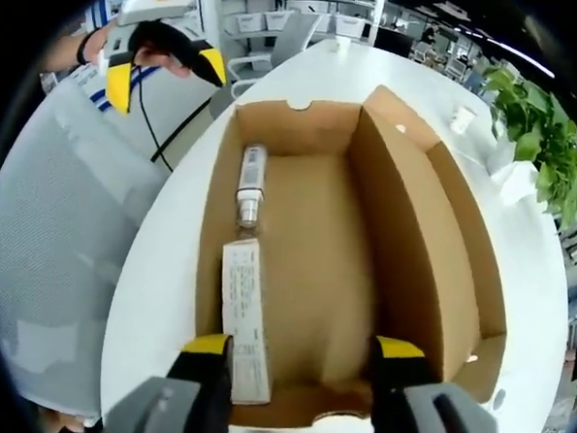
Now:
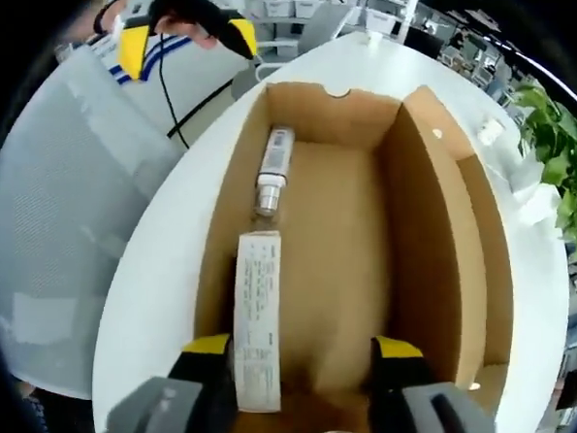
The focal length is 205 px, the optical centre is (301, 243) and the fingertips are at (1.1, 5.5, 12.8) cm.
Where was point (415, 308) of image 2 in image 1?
[397, 294]
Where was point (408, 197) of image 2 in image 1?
[376, 193]
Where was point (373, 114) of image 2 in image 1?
[337, 120]
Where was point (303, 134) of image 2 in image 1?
[275, 148]
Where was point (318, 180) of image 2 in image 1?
[293, 189]
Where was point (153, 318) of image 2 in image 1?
[155, 329]
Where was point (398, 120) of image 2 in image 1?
[360, 123]
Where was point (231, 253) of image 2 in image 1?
[218, 263]
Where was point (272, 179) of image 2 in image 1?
[250, 193]
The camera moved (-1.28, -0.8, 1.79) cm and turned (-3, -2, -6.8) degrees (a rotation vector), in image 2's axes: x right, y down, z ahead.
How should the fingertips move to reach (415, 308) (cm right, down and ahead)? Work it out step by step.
Match in image 1: (397, 294)
Lens distortion: too large to triangulate
Estimated depth ≈ 15.1 cm
Right of the camera ≈ 9.8 cm
Down from the camera ≈ 5.6 cm
From the fingertips = (right, down, depth) - fingertips = (9.8, 5.6, 15.1) - (1.1, 5.5, 12.8) = (8.7, 0.1, 2.3) cm
Would closing now pinch that exact spot? no
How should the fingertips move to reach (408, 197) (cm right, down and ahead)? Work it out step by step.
Match in image 1: (376, 193)
Lens distortion: too large to triangulate
Estimated depth ≈ 17.7 cm
Right of the camera ≈ 10.4 cm
Down from the camera ≈ -4.5 cm
From the fingertips = (right, down, depth) - fingertips = (10.4, -4.5, 17.7) - (1.1, 5.5, 12.8) = (9.3, -10.0, 4.9) cm
Would closing now pinch that exact spot? no
